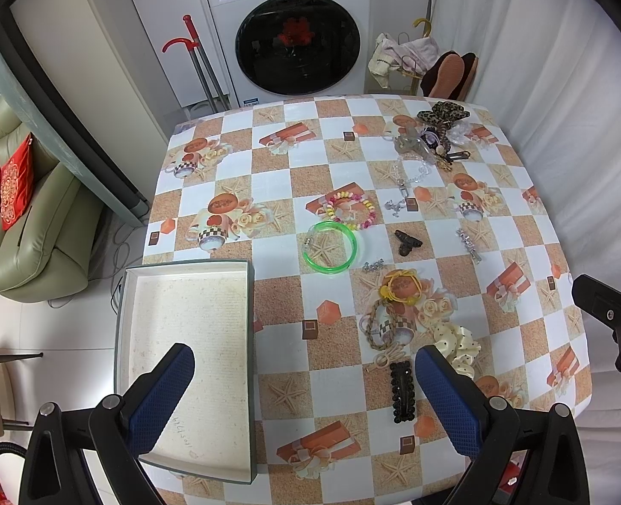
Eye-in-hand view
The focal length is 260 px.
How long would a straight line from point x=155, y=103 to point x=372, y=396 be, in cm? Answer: It comes to 106.0 centimeters.
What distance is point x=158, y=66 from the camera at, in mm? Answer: Roughly 723 millimeters from the viewpoint.
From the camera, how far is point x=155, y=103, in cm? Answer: 72.7 centimeters, roughly.
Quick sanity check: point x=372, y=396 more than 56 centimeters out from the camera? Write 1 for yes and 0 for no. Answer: 0
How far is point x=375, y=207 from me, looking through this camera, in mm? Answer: 397 millimeters, roughly.
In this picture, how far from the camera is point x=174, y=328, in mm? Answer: 330 millimeters from the camera.
